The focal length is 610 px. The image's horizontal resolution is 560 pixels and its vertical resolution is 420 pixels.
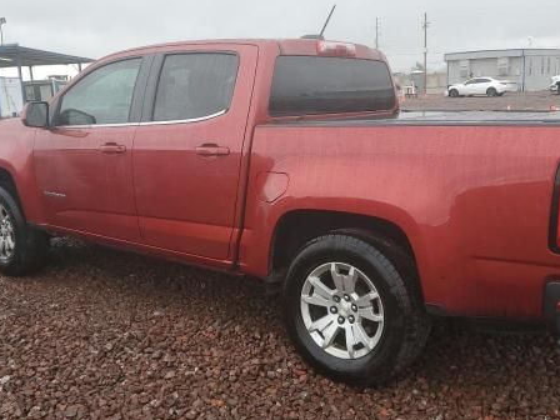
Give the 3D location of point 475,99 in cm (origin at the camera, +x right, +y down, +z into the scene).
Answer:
(1258, -711, 3917)

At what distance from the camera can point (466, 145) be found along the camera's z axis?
2546mm

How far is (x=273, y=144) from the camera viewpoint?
3.20m

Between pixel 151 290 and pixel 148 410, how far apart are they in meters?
1.67

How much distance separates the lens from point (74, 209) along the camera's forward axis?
4.38 m

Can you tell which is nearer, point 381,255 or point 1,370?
point 381,255

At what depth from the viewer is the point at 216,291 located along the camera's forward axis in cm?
447

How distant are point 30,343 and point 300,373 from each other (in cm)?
170

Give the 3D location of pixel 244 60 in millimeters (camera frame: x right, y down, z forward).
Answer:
(-201, -845, 3464)

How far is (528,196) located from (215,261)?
1.82 meters

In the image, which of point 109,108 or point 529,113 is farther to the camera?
point 109,108

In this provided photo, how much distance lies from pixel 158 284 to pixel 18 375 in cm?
146

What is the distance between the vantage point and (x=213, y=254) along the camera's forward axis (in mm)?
3554

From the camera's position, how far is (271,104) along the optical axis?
3415 millimetres

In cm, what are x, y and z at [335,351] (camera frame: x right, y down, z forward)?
(29, 73, 314)

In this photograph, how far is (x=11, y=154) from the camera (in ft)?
15.6

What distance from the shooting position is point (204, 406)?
2.97m

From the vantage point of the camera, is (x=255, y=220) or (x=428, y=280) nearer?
(x=428, y=280)

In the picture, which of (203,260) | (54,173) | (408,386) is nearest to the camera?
(408,386)

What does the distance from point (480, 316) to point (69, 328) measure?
8.51ft

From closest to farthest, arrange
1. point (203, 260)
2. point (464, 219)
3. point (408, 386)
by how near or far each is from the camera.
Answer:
point (464, 219) < point (408, 386) < point (203, 260)

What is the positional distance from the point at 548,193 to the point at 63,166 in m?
3.28

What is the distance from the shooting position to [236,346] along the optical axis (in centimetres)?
360
